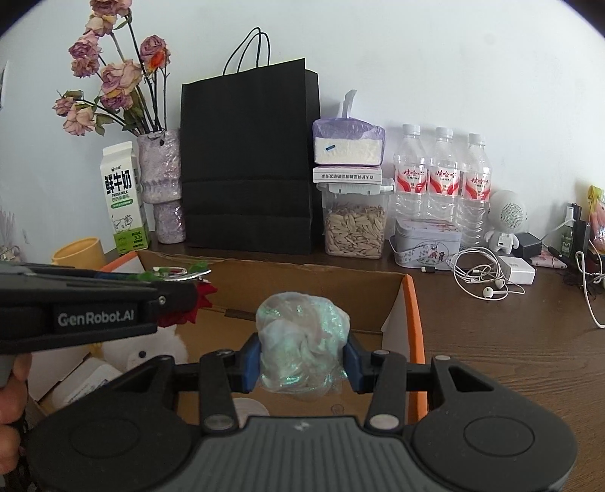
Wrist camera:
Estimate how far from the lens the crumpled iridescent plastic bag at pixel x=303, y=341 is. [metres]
0.122 m.

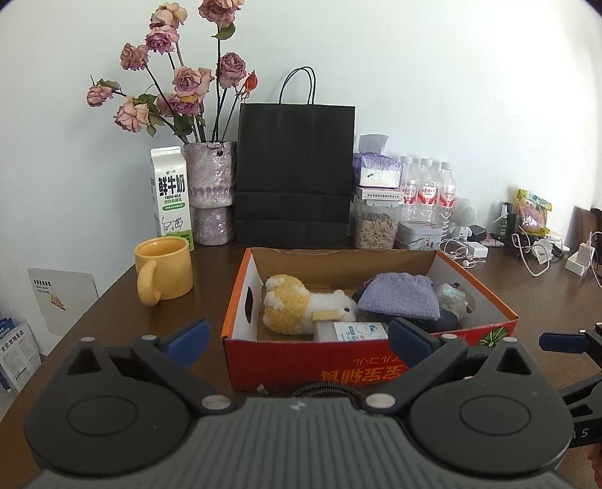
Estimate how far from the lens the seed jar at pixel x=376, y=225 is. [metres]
0.630 m.

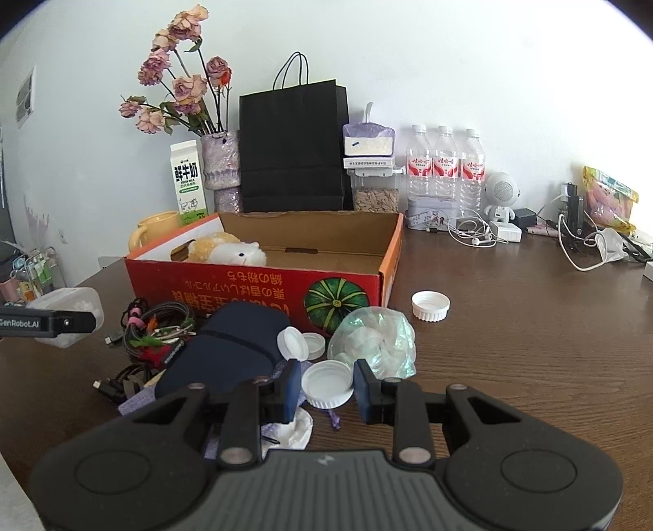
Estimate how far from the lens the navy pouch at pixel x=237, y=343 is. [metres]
0.217 m.

